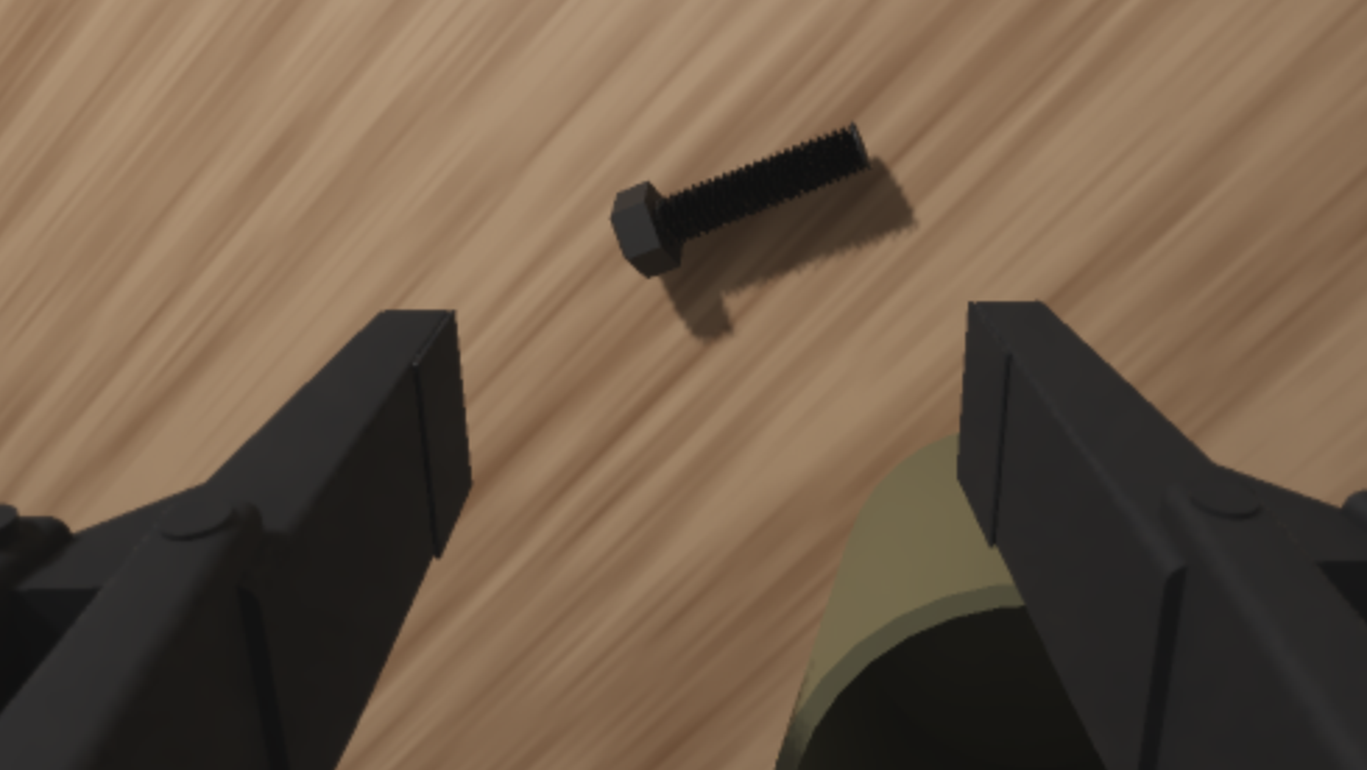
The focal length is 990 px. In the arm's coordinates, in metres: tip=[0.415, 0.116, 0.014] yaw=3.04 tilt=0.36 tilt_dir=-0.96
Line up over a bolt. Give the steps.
Bolt: at (726, 199)
Where the gripper would land: (826, 310)
Gap right in the picture ≈ -0.021 m
Gap up in the picture ≈ 0.026 m
Picture right, in the arm's axes = (cos(yaw), sin(yaw)) = (cos(3.04), sin(3.04)) = (-0.995, 0.101)
Picture up, in the arm's axes = (-sin(yaw), cos(yaw)) = (-0.101, -0.995)
Move = gap right × picture right + gap up × picture up = -0.021 × (-0.995, 0.101) + 0.026 × (-0.101, -0.995) = (0.018, -0.028) m
New position = tip + move = (0.415, 0.116) + (0.018, -0.028) = (0.433, 0.088) m
Distance to move = √(0.018² + (-0.028)²) = 0.033 m
Lined up before moving (within 0.02 m)? 0.033 ≥ 0.02, so no
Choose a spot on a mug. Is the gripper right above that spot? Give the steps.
Mug: at (941, 743)
Where the gripper would land: (826, 310)
Gap right in the picture ≈ 0.026 m
Gap up in the picture ≈ -0.099 m
Picture right, in the arm's axes = (cos(yaw), sin(yaw)) = (cos(3.04), sin(3.04)) = (-0.995, 0.101)
Picture up, in the arm's axes = (-sin(yaw), cos(yaw)) = (-0.101, -0.995)
Move = gap right × picture right + gap up × picture up = 0.026 × (-0.995, 0.101) + (-0.099) × (-0.101, -0.995) = (-0.016, 0.101) m
New position = tip + move = (0.415, 0.116) + (-0.016, 0.101) = (0.399, 0.217) m
Distance to move = √((-0.016)² + 0.101²) = 0.102 m
Lined up (within 0.02 m)? 0.102 ≥ 0.02, so no
